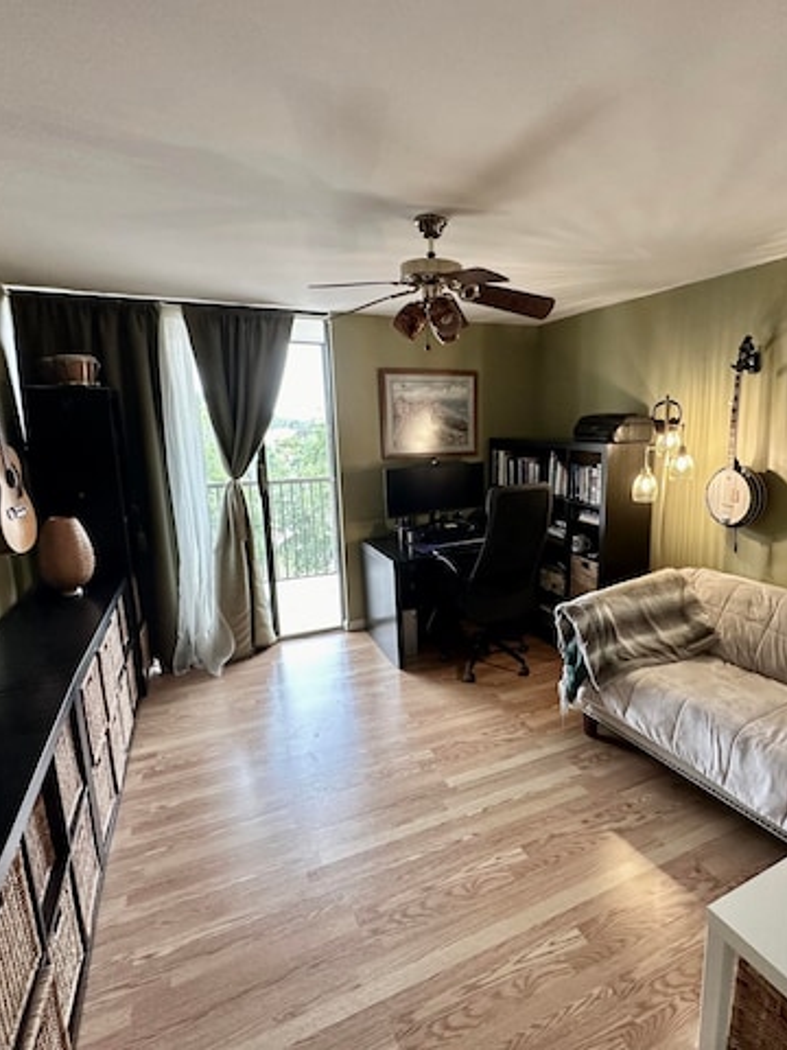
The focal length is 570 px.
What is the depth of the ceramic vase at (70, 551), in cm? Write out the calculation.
Opposite edges: (66, 516), (66, 594)
Physical span: about 36.0 cm
Apparent span = 594 - 516 = 78 px
Distance = focal length * physical span / apparent span = 570 * 36.0 / 78 = 263.1 cm
